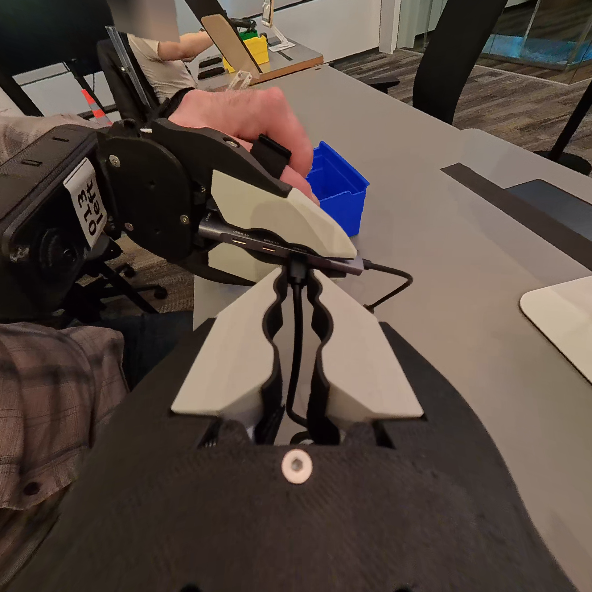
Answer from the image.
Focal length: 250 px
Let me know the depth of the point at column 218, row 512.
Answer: 0.043 metres
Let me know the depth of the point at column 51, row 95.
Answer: 3.428 metres
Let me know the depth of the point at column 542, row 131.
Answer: 1.814 metres
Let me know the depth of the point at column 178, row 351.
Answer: 0.080 metres
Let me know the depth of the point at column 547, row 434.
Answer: 0.245 metres
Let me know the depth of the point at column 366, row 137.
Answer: 0.732 metres
